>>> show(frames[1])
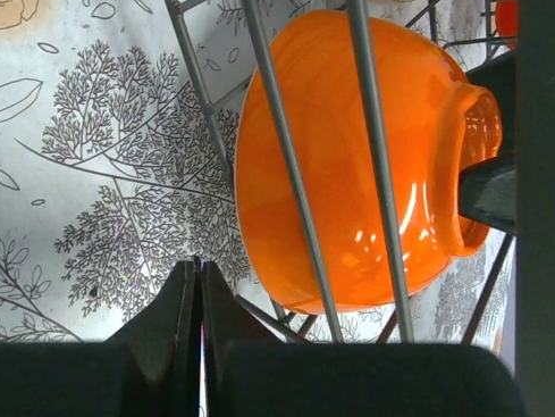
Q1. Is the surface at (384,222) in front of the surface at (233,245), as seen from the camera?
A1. Yes

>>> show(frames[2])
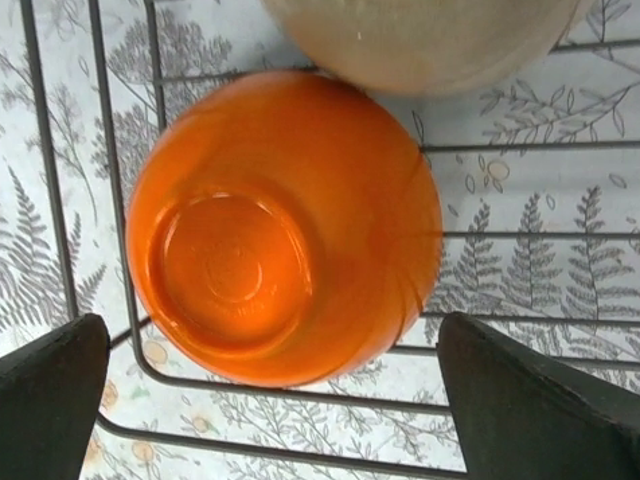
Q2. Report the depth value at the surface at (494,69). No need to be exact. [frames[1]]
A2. That's 232 millimetres.

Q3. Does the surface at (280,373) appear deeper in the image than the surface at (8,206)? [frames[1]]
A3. No

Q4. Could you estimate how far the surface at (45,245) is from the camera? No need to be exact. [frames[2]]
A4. The camera is 284 millimetres from the surface at (45,245).

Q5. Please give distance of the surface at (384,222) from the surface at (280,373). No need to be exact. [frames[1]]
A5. ~94 millimetres

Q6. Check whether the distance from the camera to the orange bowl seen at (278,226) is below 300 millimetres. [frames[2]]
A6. Yes

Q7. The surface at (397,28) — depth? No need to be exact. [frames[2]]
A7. 145 millimetres from the camera.

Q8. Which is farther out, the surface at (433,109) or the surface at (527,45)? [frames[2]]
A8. The surface at (433,109) is further.

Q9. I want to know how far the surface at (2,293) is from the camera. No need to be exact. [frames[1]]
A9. Close to 121 millimetres.

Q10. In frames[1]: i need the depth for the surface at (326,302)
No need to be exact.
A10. That's 160 millimetres.

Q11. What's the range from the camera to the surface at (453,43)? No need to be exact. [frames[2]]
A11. It's 149 millimetres away.

